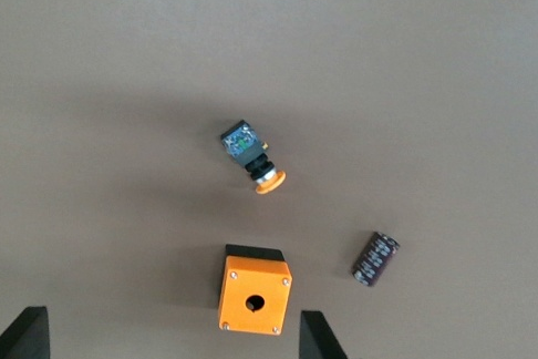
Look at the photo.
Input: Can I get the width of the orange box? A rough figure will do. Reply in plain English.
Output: Probably around 76mm.
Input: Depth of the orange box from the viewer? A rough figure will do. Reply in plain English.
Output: It's about 478mm away.
